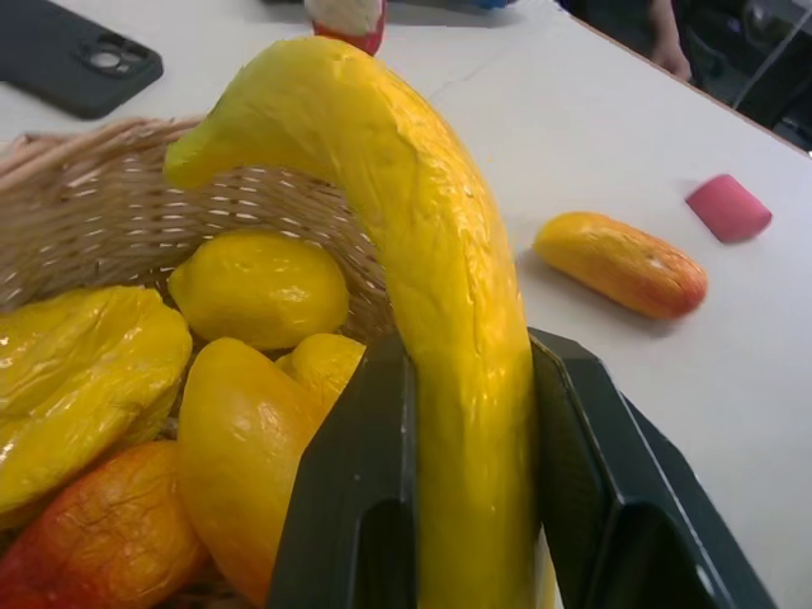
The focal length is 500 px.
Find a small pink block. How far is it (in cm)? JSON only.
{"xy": [727, 208], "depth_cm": 42.4}
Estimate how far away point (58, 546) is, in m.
0.130
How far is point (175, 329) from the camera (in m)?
0.183
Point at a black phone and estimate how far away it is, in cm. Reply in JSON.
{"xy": [76, 61], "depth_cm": 36.3}
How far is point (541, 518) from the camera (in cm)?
7.4
